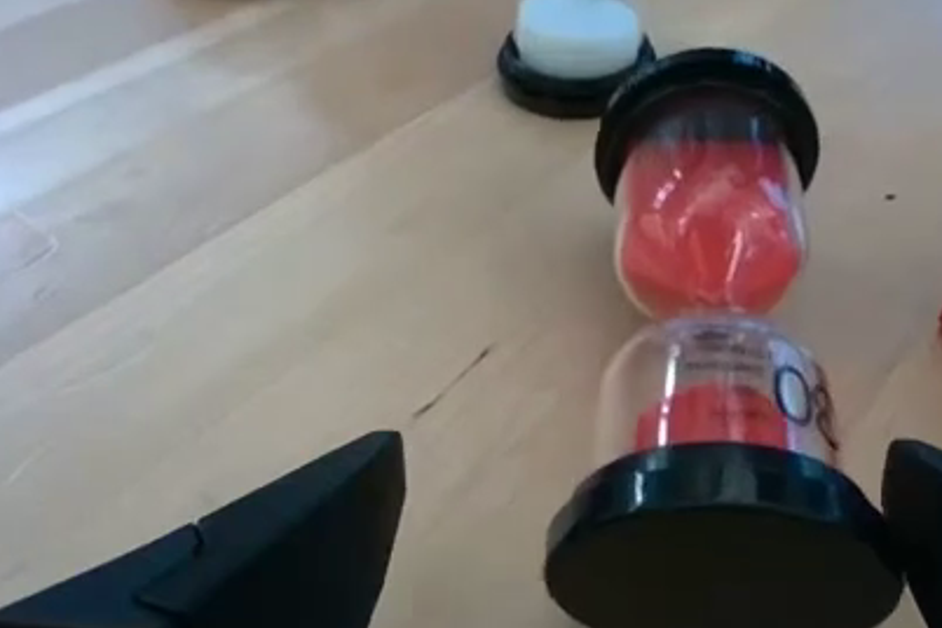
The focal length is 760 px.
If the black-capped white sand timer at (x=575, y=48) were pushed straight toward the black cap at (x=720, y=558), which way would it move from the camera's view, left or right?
right
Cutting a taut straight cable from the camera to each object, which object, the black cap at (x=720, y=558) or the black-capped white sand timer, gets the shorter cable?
the black cap
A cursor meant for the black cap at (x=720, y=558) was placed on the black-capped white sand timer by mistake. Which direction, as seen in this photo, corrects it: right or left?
right
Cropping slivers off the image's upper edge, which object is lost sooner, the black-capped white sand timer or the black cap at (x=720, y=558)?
the black-capped white sand timer
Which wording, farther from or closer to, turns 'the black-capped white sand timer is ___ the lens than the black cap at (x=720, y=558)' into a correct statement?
farther from
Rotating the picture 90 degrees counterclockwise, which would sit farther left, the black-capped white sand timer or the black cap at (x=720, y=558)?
the black-capped white sand timer
